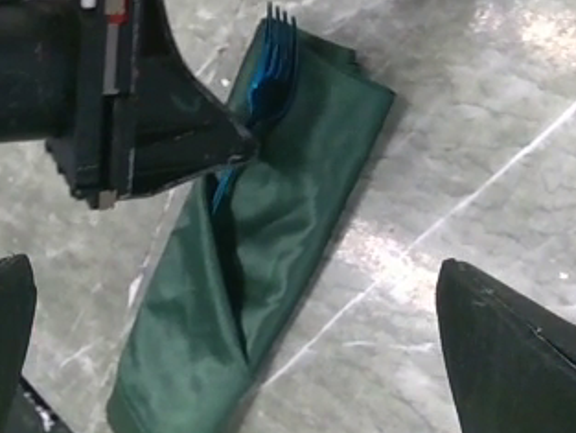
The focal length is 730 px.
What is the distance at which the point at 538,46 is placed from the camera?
0.302 metres

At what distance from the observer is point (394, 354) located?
1.121 feet

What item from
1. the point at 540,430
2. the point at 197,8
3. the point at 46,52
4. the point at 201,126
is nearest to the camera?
the point at 540,430

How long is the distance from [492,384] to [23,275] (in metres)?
0.090

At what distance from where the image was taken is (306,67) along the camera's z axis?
1.128 feet

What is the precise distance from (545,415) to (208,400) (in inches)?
11.98

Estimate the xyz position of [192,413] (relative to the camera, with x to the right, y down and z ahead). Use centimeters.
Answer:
(-5.1, 10.5, 38.9)

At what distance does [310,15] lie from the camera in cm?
36.5

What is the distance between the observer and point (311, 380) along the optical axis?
368 millimetres

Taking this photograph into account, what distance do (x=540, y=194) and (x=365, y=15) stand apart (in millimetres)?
119

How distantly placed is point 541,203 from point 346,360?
0.120m

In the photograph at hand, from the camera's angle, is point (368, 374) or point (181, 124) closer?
point (181, 124)

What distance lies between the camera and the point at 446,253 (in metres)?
0.326

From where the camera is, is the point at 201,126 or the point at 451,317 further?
the point at 201,126

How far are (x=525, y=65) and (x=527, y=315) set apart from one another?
218 millimetres

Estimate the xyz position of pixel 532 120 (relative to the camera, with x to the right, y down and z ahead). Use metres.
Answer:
(0.101, -0.040, 0.303)

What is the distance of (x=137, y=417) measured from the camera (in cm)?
41.3

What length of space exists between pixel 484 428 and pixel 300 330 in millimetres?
252

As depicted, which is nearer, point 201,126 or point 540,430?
point 540,430

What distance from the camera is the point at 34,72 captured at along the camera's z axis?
260mm

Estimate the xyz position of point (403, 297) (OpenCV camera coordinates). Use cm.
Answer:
(5.3, 3.7, 33.9)

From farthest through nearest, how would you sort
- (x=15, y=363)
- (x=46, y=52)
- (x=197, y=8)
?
(x=197, y=8), (x=46, y=52), (x=15, y=363)

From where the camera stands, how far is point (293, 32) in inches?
13.76
